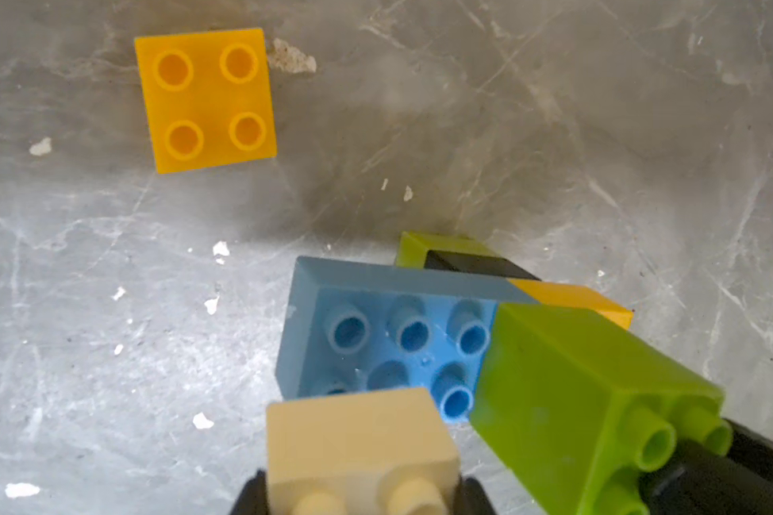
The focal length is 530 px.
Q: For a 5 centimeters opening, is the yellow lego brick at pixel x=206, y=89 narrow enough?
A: Yes.
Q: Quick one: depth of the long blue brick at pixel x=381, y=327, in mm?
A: That's 121 millimeters.
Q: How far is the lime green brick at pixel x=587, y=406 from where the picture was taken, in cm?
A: It's roughly 10.1 centimeters from the lens.
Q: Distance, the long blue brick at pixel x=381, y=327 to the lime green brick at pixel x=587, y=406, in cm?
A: That's roughly 4.4 centimeters.
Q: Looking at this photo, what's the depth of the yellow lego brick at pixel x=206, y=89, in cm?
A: The yellow lego brick at pixel x=206, y=89 sits about 13.4 centimeters away.
